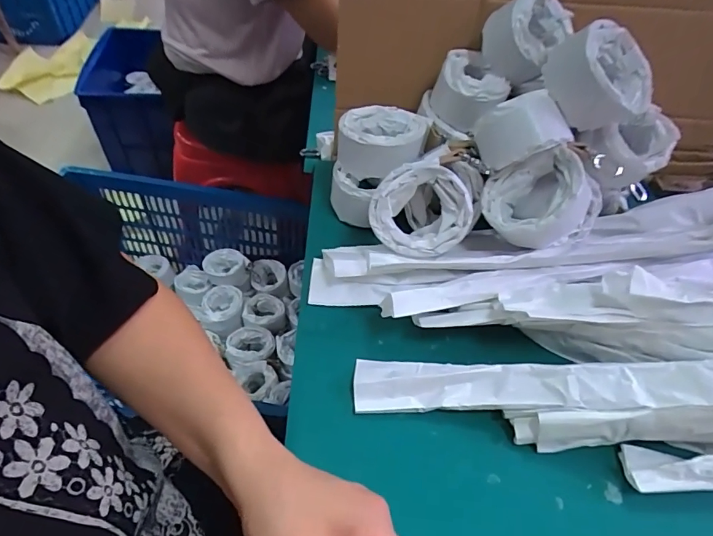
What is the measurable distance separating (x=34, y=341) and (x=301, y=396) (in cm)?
24.8

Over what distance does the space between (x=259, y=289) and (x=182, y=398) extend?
0.838m

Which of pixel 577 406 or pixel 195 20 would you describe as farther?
pixel 195 20

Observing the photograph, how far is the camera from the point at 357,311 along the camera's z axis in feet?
1.495

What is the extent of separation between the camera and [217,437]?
0.852 feet

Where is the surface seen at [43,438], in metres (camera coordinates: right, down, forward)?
(-0.145, 0.079, 0.203)

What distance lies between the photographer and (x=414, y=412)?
392mm

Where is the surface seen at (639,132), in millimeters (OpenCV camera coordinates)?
(318, -153, 501)

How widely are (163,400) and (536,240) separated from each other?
1.219ft

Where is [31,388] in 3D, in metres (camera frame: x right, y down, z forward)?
(-0.150, 0.055, 0.200)

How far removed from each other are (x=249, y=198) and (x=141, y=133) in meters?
0.614

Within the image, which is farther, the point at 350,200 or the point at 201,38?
the point at 201,38

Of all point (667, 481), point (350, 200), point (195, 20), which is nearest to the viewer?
point (667, 481)

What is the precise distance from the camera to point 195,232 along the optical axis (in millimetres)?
1124

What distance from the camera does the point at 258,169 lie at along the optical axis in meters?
1.015

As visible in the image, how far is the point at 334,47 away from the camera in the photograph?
74.8 cm

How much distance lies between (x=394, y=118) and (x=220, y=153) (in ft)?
2.023

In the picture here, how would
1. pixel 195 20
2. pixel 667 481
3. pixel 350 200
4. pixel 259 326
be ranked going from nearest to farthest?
pixel 667 481, pixel 350 200, pixel 195 20, pixel 259 326

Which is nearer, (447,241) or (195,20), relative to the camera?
(447,241)

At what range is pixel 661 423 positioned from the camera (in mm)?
363

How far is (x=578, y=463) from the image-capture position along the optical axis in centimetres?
38.6

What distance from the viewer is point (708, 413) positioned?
35.4cm

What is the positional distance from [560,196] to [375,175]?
0.190 metres
